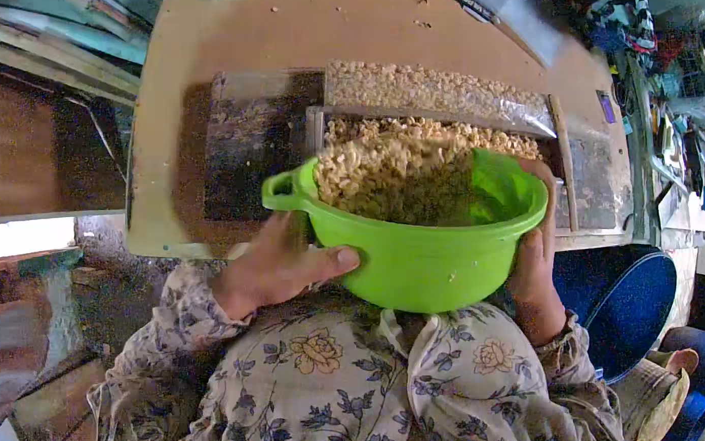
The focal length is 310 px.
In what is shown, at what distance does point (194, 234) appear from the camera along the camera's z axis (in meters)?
0.418

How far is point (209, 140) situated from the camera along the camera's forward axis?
399mm

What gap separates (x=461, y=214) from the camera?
1.101 ft

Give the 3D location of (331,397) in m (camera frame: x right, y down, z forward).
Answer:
(-0.013, 0.109, 0.170)

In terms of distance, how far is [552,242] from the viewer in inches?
9.10

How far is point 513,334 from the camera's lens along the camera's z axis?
215 mm

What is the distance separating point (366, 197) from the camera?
30.7 cm

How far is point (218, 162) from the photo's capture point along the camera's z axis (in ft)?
1.313

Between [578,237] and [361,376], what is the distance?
55.4 cm

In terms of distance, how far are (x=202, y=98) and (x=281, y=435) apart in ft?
1.431

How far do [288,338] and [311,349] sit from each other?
22mm

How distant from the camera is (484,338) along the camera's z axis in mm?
204

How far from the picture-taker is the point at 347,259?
7.67 inches

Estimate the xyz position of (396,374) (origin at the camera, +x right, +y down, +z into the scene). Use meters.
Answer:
(0.028, 0.098, 0.180)

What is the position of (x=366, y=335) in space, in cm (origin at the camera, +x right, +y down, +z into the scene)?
(1.0, 7.9, 20.6)

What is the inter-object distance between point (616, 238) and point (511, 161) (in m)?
0.483
